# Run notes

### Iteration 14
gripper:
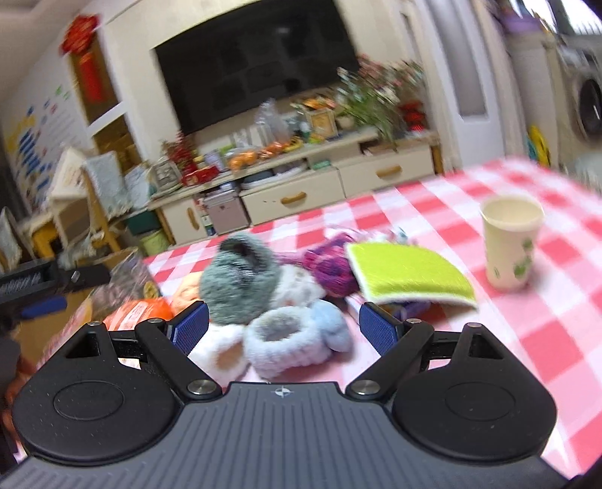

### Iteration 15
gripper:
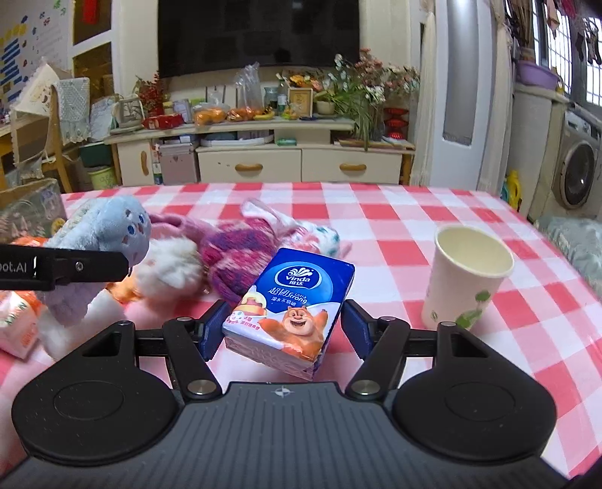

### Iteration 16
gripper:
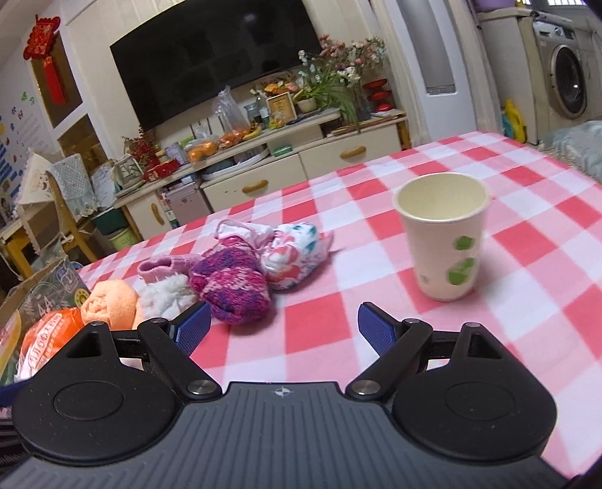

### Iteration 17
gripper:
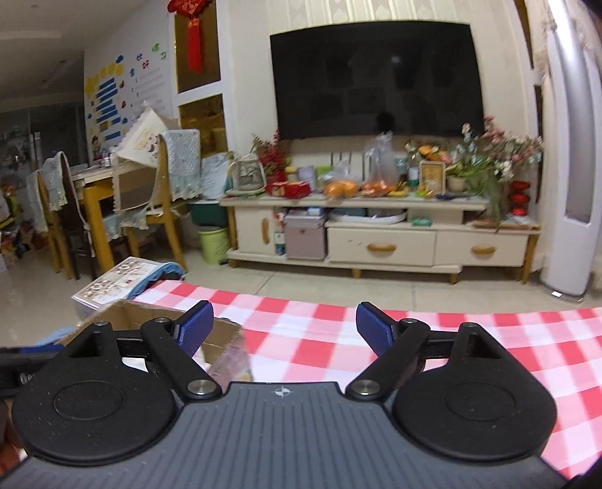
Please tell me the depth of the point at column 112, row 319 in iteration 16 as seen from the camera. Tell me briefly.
10.2 inches or so.
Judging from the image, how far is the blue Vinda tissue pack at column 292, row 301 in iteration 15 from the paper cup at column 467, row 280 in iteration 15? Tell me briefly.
Approximately 4.8 inches.
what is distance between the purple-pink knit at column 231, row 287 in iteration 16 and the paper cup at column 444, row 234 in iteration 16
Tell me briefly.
6.6 inches
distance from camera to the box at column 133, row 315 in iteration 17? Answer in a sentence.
I'd say 13.4 inches.
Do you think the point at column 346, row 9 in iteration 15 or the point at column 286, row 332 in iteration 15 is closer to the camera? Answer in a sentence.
It looks like the point at column 286, row 332 in iteration 15 is nearer.
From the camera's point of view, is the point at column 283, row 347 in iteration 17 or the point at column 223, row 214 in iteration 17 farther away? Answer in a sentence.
The point at column 223, row 214 in iteration 17 lies farther out.
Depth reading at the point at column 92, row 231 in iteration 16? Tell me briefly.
Somewhere near 61.4 inches.
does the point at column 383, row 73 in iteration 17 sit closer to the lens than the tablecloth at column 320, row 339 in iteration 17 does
No.
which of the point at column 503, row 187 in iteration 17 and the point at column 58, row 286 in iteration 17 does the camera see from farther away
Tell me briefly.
Looks like the point at column 58, row 286 in iteration 17.
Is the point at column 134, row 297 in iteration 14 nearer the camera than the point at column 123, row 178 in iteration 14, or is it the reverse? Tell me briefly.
The point at column 134, row 297 in iteration 14.
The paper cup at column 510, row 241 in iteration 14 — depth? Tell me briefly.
Depth: 7.1 inches.
